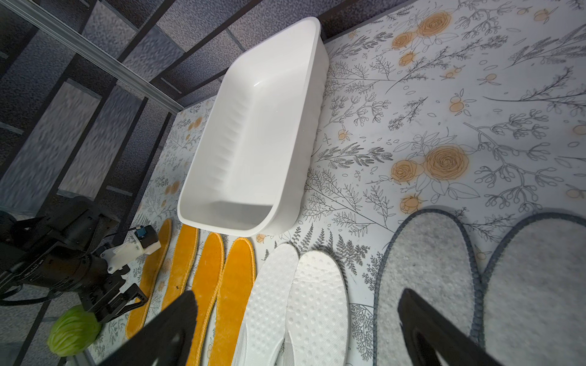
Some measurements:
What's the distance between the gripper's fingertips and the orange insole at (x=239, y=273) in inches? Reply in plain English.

Around 10.0 in, I'd say.

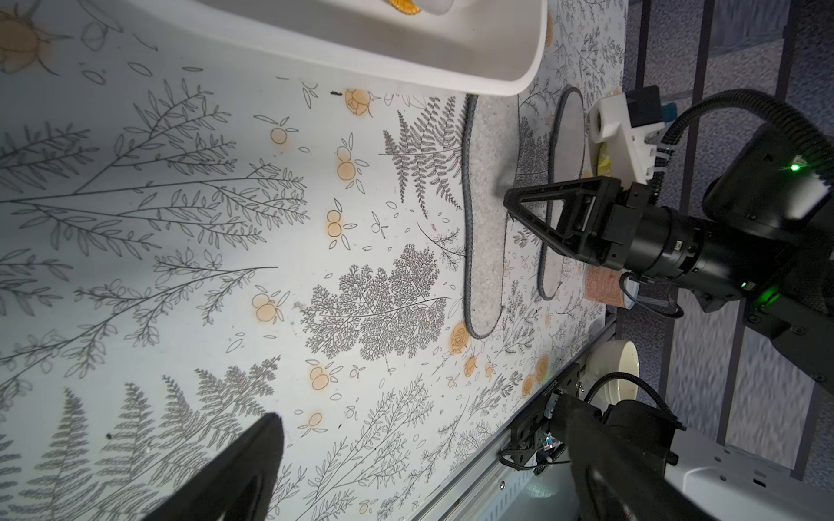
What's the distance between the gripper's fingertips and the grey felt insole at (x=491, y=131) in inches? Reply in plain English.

Around 10.3 in, I'd say.

